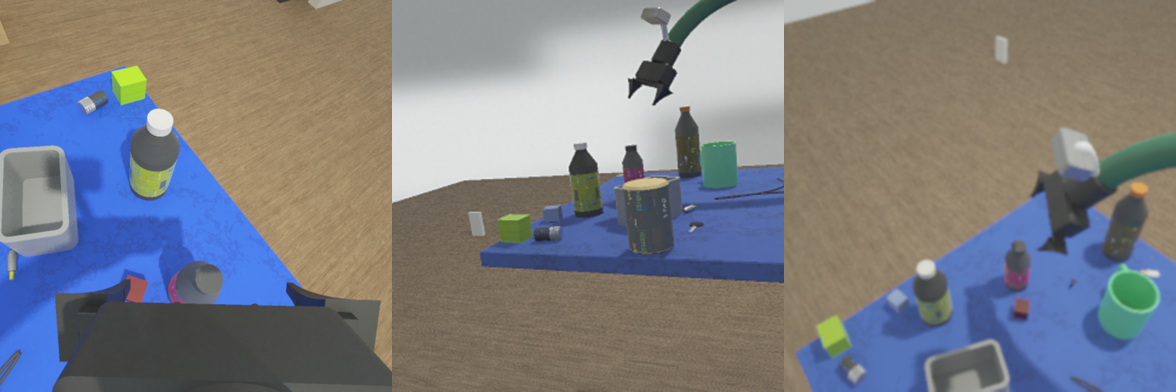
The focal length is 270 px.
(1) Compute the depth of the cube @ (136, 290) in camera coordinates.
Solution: 344 mm
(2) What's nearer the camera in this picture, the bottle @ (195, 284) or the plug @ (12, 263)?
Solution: the bottle
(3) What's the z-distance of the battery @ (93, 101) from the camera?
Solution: 459 mm
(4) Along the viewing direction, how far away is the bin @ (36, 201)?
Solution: 384 mm
